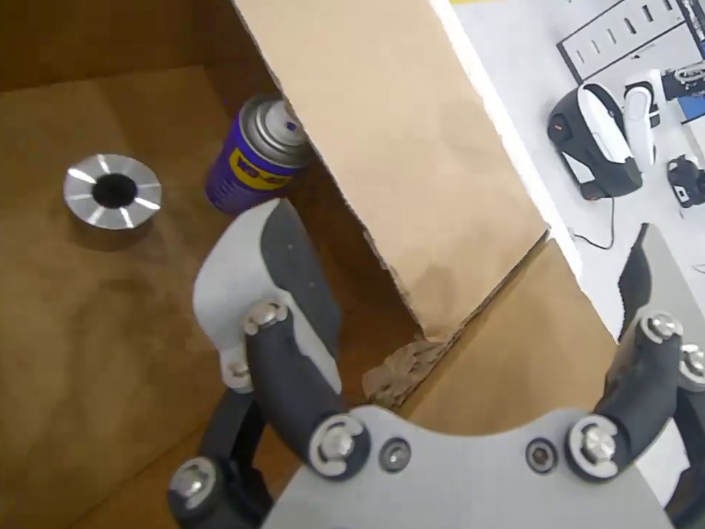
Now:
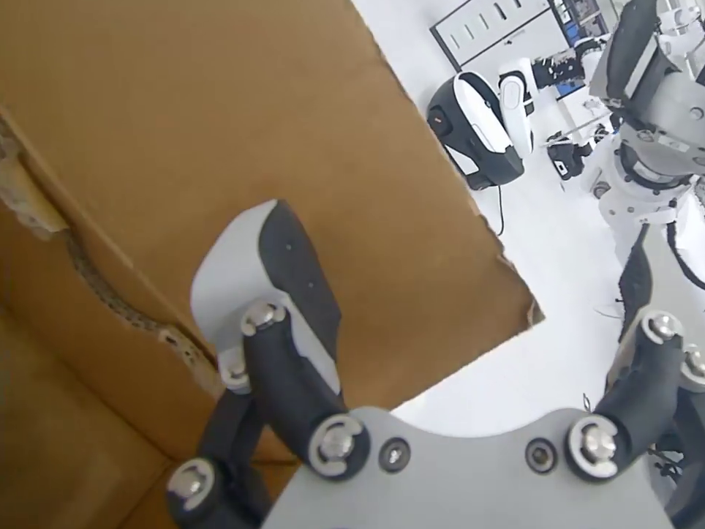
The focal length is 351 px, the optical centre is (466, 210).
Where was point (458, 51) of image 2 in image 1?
[583, 66]
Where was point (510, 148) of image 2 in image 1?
[630, 159]
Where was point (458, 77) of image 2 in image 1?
[582, 88]
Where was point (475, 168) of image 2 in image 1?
[591, 177]
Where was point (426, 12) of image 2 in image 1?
[554, 29]
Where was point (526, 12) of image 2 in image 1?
[658, 26]
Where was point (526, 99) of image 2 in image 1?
[653, 111]
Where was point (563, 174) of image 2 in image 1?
[683, 201]
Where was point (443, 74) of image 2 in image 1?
[566, 86]
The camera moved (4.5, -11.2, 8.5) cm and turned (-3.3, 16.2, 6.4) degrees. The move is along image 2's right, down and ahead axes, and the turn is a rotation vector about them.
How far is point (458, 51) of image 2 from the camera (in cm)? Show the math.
Match in image 1: (583, 66)
Lens distortion: small
With the camera's turn undone = (583, 66) rotated by (3.3, -16.2, -6.4) degrees = (464, 42)
Shift in y = 42 - 51 = -9 px, too small to triangulate
Estimated depth ≈ 253.1 cm
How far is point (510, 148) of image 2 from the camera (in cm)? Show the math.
Match in image 1: (630, 159)
Lens distortion: small
With the camera's turn undone = (630, 159) rotated by (3.3, -16.2, -6.4) degrees = (515, 132)
Shift in y = 132 - 148 = -16 px
Pixels from centre = 132 - 210 = -78 px
Depth = (focal length * move down - pixels from centre * move ahead) / shift = (351 * (-11.2) - (-78) * 8.5) / (-16) = (-3931.2 - (-663)) / (-16) = -3268.2 / (-16) = 204.3 cm
